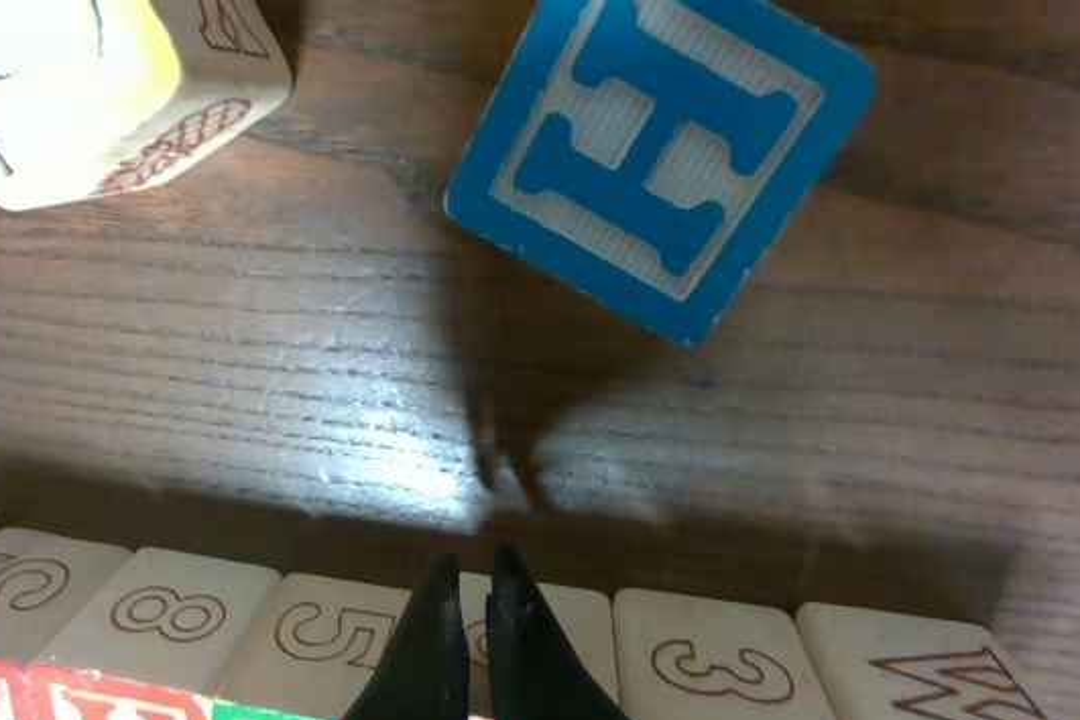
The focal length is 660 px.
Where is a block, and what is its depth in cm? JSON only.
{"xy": [676, 104], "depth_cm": 6.0}
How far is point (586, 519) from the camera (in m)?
0.111
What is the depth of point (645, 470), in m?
0.106
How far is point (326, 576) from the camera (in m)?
0.124
